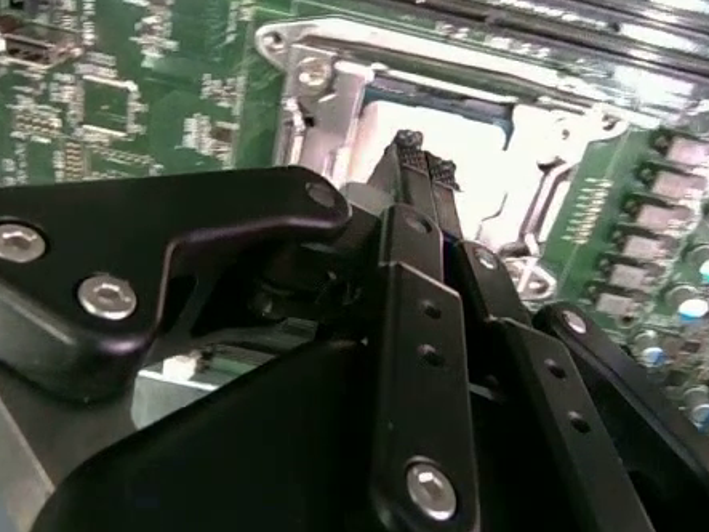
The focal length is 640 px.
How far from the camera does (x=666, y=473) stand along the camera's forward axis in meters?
0.10

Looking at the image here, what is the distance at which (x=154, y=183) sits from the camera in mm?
94

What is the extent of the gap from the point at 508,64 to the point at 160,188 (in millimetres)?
107

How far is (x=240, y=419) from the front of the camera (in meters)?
0.07

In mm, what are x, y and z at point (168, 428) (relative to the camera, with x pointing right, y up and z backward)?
(-19, -17, -67)

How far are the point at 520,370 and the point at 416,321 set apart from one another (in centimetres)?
1.7

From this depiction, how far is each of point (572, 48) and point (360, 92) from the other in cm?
5.6

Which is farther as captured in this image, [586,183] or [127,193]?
[586,183]

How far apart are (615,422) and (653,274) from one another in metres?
0.11

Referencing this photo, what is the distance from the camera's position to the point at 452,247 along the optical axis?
12.9 cm

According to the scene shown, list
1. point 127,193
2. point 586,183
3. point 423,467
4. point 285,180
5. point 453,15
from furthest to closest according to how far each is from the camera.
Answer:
point 586,183, point 453,15, point 285,180, point 127,193, point 423,467

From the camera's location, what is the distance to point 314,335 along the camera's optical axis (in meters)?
0.11

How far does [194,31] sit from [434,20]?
6.4cm

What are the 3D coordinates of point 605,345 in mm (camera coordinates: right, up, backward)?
(46, -14, -117)

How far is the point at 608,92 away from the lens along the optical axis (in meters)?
0.17

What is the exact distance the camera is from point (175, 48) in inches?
6.72

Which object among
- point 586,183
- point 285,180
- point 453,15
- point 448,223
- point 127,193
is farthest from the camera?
point 586,183

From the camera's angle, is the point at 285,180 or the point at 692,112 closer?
the point at 285,180

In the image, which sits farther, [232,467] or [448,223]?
[448,223]

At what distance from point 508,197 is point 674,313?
0.237 feet

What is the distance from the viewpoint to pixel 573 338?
11.4 cm

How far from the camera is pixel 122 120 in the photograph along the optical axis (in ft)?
0.60

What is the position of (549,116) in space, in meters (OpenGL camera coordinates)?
(0.053, 0.040, -0.168)
